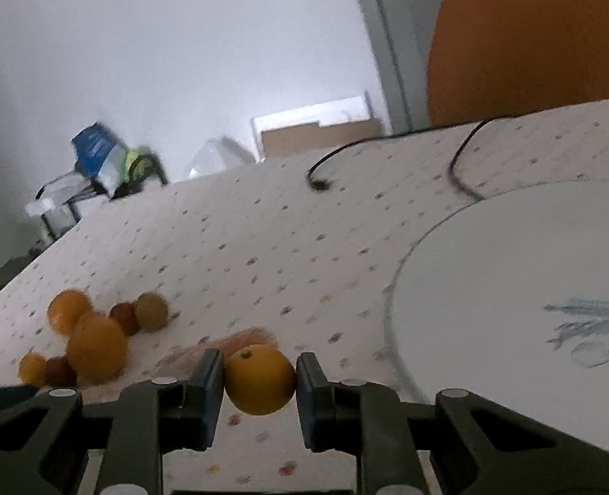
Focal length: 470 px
<question>Distance from camera to the white plate at (564, 273) minus distance to the point at (556, 397): what is it in cm? Answer in JSON.</question>
<answer>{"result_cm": 6}</answer>
<question>Does the point at (24, 145) appear deeper in the image than the point at (293, 122)? Answer in JSON.</question>
<answer>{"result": true}</answer>
<question>Taking depth into account, what's the distance between the white plate at (564, 273) and the point at (293, 122) in cm? Answer in JSON.</question>
<answer>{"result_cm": 159}</answer>
<question>Estimate depth: the point at (202, 53). [cm] Answer in JSON.</question>
<answer>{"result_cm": 168}</answer>
<question>Would you say the point at (330, 29) lies more than 260cm from where the camera is? Answer in JSON.</question>
<answer>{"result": false}</answer>
<question>the depth at the point at (130, 70) in cm? Answer in JSON.</question>
<answer>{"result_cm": 176}</answer>
<question>Tell me how far into the scene the point at (349, 50) sits, measured from the camera. [cm] Answer in JSON.</question>
<answer>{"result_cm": 158}</answer>
